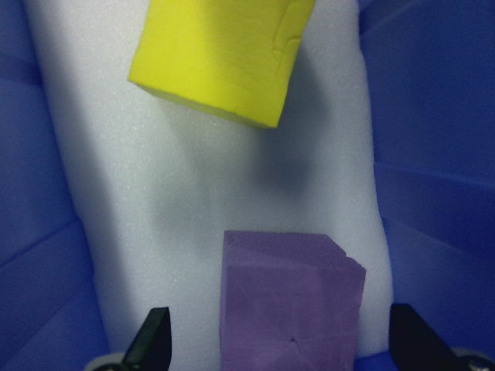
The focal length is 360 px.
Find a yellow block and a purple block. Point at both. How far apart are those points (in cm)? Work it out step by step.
Yellow block: at (220, 58), depth ≈ 13.3 cm
Purple block: at (290, 302), depth ≈ 15.1 cm
Gap across the image ≈ 10.0 cm
Depth gap = 15.1 − 13.3 = 1.8 cm
Straight-line distance = √(gap across the image² + depth gap²) = √(10.0² + 1.8²) = 10.2 cm
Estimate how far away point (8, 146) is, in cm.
15.0
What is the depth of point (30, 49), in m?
0.181
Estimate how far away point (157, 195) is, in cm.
19.9
